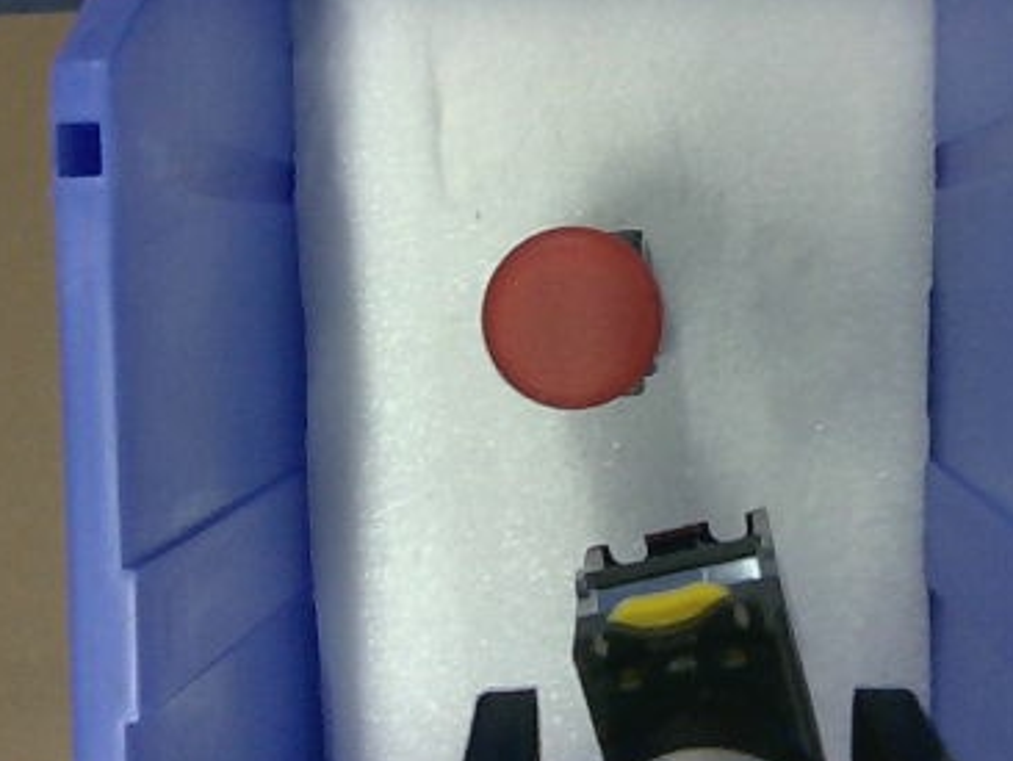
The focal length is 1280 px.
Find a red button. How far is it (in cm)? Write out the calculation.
Pixel: (571, 305)
Endpoints: (571, 228), (571, 408)
Apparent size = 408 - 228 = 180 px
Real size ≈ 3.8 cm
Depth = focal length × real size / apparent size = 1280 × 3.8 / 180 = 27.0 cm
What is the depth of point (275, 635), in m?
0.33
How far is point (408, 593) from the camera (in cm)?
35.0
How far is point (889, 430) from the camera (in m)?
0.34
